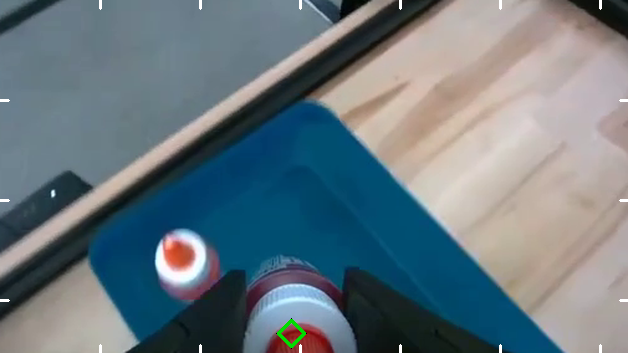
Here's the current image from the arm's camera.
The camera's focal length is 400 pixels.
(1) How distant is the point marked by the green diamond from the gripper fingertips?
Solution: about 24 mm
